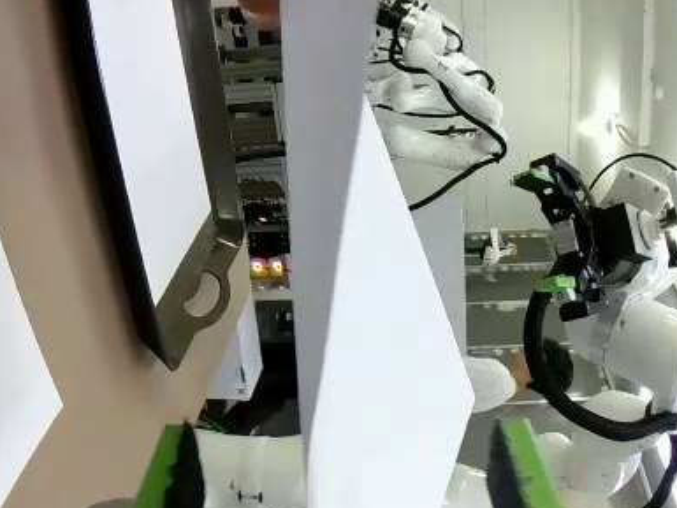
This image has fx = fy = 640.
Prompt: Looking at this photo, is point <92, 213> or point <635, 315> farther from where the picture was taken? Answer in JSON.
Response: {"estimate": "point <635, 315>"}

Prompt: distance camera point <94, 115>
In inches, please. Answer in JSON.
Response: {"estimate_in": 17.6}

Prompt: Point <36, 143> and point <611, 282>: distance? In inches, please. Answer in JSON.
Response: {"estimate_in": 21.3}

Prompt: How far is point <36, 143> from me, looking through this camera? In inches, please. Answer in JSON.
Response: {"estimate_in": 15.4}

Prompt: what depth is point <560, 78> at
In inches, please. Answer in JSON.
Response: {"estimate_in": 185.4}

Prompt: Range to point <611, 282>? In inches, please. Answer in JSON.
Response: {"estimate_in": 24.0}

